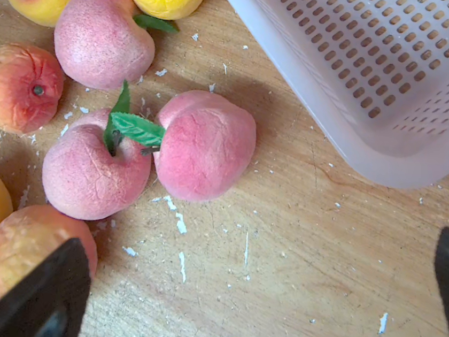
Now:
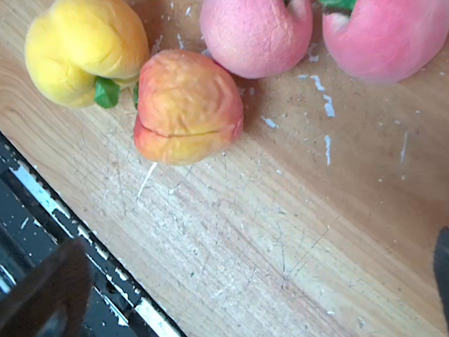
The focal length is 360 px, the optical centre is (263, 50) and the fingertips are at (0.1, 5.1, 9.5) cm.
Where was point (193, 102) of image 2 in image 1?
[31, 265]
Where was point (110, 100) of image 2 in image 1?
out of view
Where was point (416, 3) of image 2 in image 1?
[203, 138]
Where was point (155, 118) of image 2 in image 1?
out of view
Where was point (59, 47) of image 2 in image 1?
out of view
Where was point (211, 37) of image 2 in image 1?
[48, 196]
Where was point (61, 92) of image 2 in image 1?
out of view
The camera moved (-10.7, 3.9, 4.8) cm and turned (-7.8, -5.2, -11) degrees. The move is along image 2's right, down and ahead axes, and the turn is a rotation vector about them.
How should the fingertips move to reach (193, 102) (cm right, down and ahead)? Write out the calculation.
Same point in image 1: (31, 265)
Lens distortion: small
Corrected for the turn = (31, 265) rotated by (7.8, 5.2, 11) degrees = (59, 155)
Parallax in x = 59 - 193 = -134 px
Pixels from centre = 59 - 263 = -204 px
Depth = (focal length * move right - pixels from centre * move ahead) / parallax = (360 * (-10.7) - (-204) * 4.8) / (-134) = (-3852 - (-979.2)) / (-134) = -2872.8 / (-134) = 21.4 cm
Right of the camera ≈ -4.2 cm
Down from the camera ≈ 2.9 cm
From the fingertips = (right, down, depth) - fingertips = (-4.2, 2.9, 21.4) - (0.1, 5.1, 9.5) = (-4.3, -2.2, 11.9) cm
If I closed now, would that point be between the fingertips? no
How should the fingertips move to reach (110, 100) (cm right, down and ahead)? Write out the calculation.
Same point in image 1: out of view, so can't triangulate
Depth ≈ 23.2 cm
Right of the camera ≈ -9.8 cm
Down from the camera ≈ 3.0 cm
From the fingertips = (right, down, depth) - fingertips = (-9.8, 3.0, 23.2) - (0.1, 5.1, 9.5) = (-9.9, -2.1, 13.7) cm
If I closed now, would that point be between the fingertips? no
